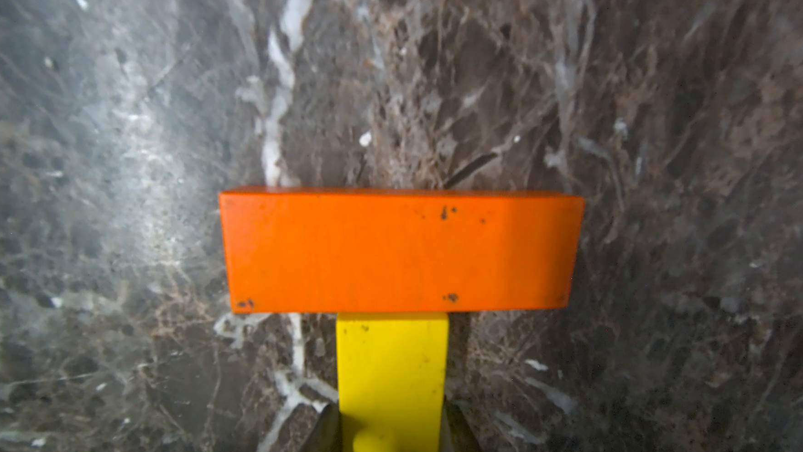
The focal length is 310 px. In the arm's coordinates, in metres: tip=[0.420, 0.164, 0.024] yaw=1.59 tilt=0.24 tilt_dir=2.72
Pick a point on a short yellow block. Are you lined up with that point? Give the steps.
Short yellow block: pixel (392, 365)
Spot straight below the gripper: (386, 418)
Error right in the picture ≈ 0.000 m
Error up in the picture ≈ 0.023 m
Picture right, in the arm's axes = (cos(yaw), sin(yaw)) = (cos(1.59), sin(1.59)) = (-0.019, 1.000)
Picture up, in the arm's axes = (-sin(yaw), cos(yaw)) = (-1.000, -0.019)
Move = error right × picture right + error up × picture up = 0.000 × (-0.019, 1.000) + 0.023 × (-1.000, -0.019) = (-0.023, 0.000) m
Goal = tip + move = (0.420, 0.164) + (-0.023, 0.000) = (0.397, 0.164) m
Distance to move = √((-0.023)² + 0.000²) = 0.023 m
Lined up (within 0.02 m)? 0.023 ≥ 0.02, so no
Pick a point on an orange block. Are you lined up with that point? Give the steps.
Orange block: pixel (402, 251)
Spot straight below the gripper: (386, 418)
Error right in the picture ≈ 0.003 m
Error up in the picture ≈ 0.052 m
Picture right, in the arm's axes = (cos(yaw), sin(yaw)) = (cos(1.59), sin(1.59)) = (-0.019, 1.000)
Picture up, in the arm's axes = (-sin(yaw), cos(yaw)) = (-1.000, -0.019)
Move = error right × picture right + error up × picture up = 0.003 × (-0.019, 1.000) + 0.052 × (-1.000, -0.019) = (-0.052, 0.002) m
Goal = tip + move = (0.420, 0.164) + (-0.052, 0.002) = (0.368, 0.166) m
Distance to move = √((-0.052)² + 0.002²) = 0.052 m
Lined up (within 0.02 m)? 0.052 ≥ 0.02, so no
